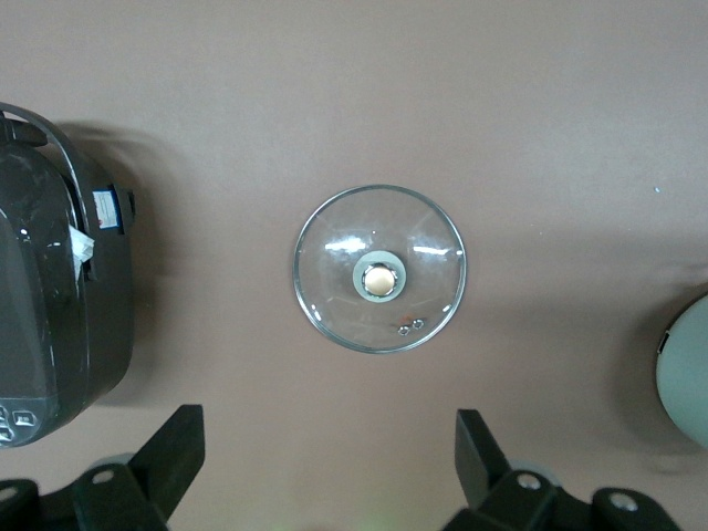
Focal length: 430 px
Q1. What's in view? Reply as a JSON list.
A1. ["clear glass lid", "glossy black appliance", "pale green rounded object", "black gripper fingers", "beige surface"]

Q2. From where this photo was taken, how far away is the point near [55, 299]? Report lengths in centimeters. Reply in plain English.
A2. 45 centimeters, roughly.

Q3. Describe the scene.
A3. A plain beige surface is seen from above, with a clear round glass lid in the middle. A glossy black appliance is cut off at the left edge, and a pale green rounded object is partly visible at the right. Two black gripper fingers reach in from the bottom.

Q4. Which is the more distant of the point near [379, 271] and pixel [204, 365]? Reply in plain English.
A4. It would be pixel [204, 365].

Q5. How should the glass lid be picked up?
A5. Gently, by its central knob.

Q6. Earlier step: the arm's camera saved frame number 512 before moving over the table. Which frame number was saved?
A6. Frame number 512 was saved.

